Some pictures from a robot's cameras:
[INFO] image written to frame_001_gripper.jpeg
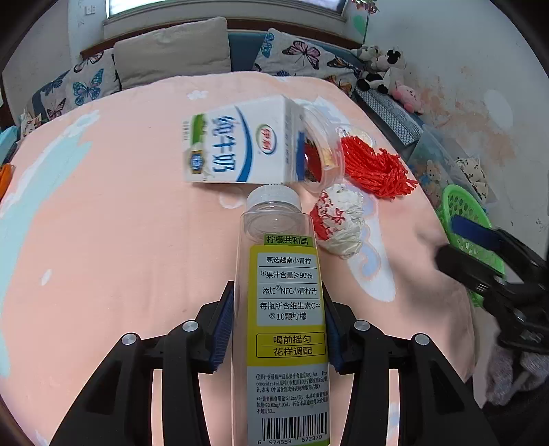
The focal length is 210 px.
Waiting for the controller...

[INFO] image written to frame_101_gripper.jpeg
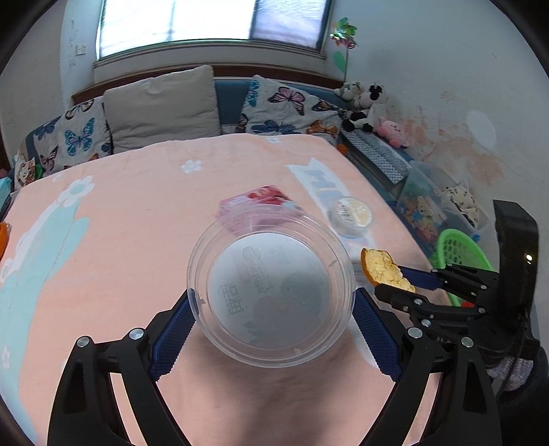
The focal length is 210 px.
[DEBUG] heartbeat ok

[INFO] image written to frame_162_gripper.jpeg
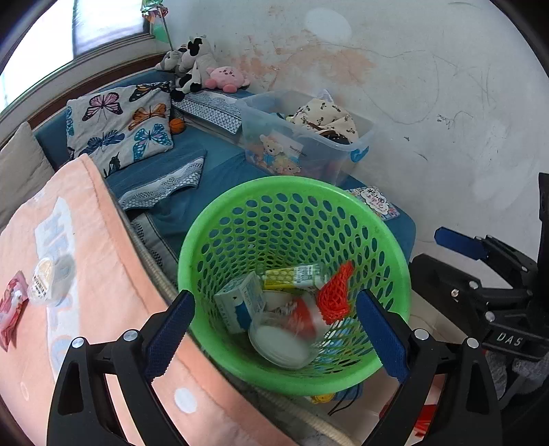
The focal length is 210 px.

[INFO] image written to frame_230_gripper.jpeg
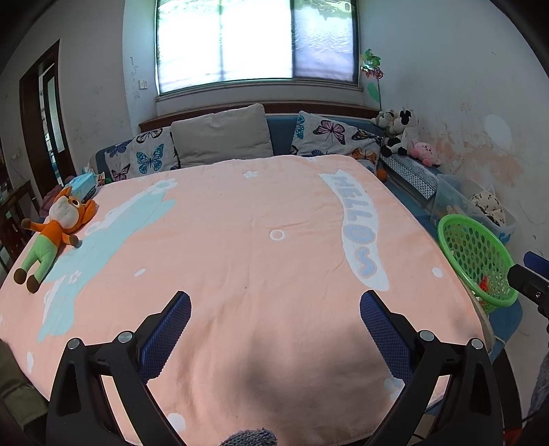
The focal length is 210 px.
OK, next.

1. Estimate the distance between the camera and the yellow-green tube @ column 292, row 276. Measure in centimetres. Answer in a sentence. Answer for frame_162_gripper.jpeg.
From the look of it, the yellow-green tube @ column 292, row 276 is 35.5 centimeters from the camera.
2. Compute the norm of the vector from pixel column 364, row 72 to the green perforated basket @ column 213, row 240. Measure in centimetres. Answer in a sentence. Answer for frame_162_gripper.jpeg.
A string stretched from pixel column 364, row 72 to the green perforated basket @ column 213, row 240 would measure 73.8 centimeters.
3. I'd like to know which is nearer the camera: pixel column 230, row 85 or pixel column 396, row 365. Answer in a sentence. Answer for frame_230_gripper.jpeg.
Of pixel column 396, row 365 and pixel column 230, row 85, the one nearer the lens is pixel column 396, row 365.
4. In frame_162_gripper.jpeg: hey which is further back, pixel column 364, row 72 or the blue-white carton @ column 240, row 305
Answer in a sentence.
In terms of distance to the camera, between pixel column 364, row 72 and the blue-white carton @ column 240, row 305 the larger belongs to pixel column 364, row 72.
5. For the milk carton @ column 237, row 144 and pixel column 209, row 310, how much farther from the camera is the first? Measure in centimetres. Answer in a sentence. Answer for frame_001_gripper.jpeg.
Relative to pixel column 209, row 310, the milk carton @ column 237, row 144 is further back by 5.7 centimeters.
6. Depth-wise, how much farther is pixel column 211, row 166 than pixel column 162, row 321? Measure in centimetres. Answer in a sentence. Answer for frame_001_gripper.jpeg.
Pixel column 211, row 166 is farther from the camera than pixel column 162, row 321 by 3.0 centimeters.
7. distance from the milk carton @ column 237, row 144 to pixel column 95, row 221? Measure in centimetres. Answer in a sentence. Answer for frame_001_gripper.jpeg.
In the real scene, the milk carton @ column 237, row 144 and pixel column 95, row 221 are separated by 17.0 centimeters, point to point.
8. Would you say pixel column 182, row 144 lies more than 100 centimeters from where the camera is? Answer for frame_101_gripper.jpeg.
nope
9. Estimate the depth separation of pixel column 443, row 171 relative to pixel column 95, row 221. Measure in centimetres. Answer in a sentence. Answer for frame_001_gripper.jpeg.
Relative to the camera, pixel column 443, row 171 is deeper than pixel column 95, row 221 by 43.9 centimeters.
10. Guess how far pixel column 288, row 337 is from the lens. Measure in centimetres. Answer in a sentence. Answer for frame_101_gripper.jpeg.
In camera coordinates, pixel column 288, row 337 has a depth of 10.4 centimeters.
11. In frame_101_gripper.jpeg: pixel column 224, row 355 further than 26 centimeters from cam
nope
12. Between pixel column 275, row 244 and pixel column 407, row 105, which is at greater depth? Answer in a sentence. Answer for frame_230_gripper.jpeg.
Of the pair pixel column 275, row 244 and pixel column 407, row 105, the one farther out is pixel column 407, row 105.
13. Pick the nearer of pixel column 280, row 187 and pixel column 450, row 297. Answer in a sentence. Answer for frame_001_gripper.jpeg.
When pixel column 280, row 187 and pixel column 450, row 297 are compared by distance to the camera, the closer is pixel column 280, row 187.
